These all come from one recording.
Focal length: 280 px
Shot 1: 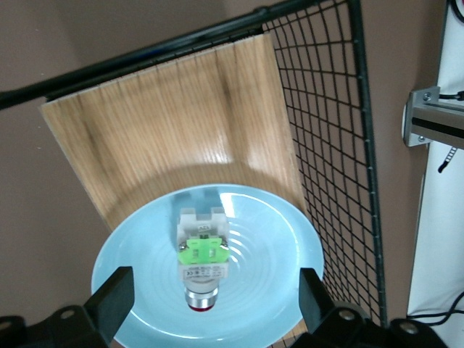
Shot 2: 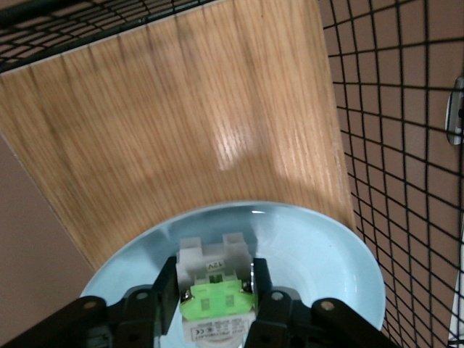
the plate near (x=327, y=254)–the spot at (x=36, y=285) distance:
336 mm
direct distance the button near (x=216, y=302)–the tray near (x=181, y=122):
87 mm
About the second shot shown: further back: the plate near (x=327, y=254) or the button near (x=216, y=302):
the plate
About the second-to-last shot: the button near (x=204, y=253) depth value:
188 mm
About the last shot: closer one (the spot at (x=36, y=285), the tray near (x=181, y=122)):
the tray near (x=181, y=122)
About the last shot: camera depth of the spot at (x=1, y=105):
120 mm
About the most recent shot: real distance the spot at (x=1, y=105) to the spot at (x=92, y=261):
86 mm
